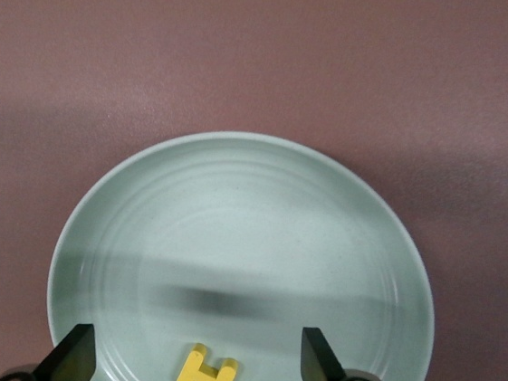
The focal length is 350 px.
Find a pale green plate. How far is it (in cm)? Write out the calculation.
Pixel: (245, 199)
Endpoints: (49, 278), (427, 278)
Size in pixels = 427 − 49 = 378 px
Physical size ≈ 19.0 cm
Depth = focal length × physical size / size in pixels = 350 × 19.0 / 378 = 17.6 cm
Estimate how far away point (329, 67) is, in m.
0.18
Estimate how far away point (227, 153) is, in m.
0.18
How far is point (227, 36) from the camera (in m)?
0.18
